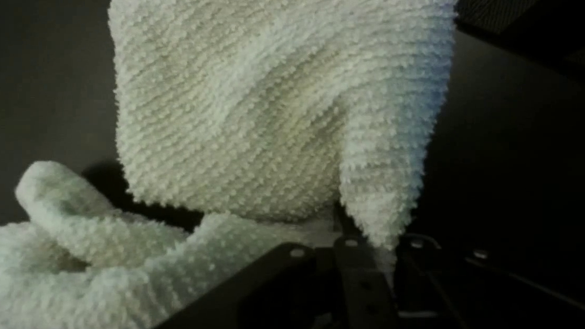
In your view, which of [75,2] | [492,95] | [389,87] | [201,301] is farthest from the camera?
[75,2]

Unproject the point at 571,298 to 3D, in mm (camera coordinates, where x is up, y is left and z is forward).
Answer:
(-35, -72, 99)

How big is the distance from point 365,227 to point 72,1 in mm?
175

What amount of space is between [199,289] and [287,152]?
0.057 meters

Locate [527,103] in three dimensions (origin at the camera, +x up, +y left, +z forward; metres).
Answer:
(0.024, -0.093, 0.153)

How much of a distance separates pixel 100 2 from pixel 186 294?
145 mm

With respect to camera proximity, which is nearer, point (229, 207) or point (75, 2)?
point (229, 207)

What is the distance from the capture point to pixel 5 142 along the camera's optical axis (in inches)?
7.94

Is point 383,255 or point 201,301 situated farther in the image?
point 383,255

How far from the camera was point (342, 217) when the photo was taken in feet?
0.488

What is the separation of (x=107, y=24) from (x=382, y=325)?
0.181m

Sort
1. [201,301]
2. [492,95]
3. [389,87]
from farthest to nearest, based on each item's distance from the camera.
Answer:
[492,95], [389,87], [201,301]

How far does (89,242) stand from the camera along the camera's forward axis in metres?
0.143

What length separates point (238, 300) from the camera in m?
0.095

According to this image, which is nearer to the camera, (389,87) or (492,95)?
(389,87)

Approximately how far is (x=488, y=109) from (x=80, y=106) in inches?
7.40

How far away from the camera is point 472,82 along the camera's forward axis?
0.157 m

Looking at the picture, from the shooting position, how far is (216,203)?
14.5 cm

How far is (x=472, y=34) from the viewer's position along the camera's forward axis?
15.6cm

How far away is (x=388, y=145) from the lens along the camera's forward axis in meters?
0.130

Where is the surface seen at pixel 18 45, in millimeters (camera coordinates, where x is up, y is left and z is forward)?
(60, 138, 196)

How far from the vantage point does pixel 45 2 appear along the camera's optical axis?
0.626 feet

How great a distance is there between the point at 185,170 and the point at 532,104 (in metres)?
0.138
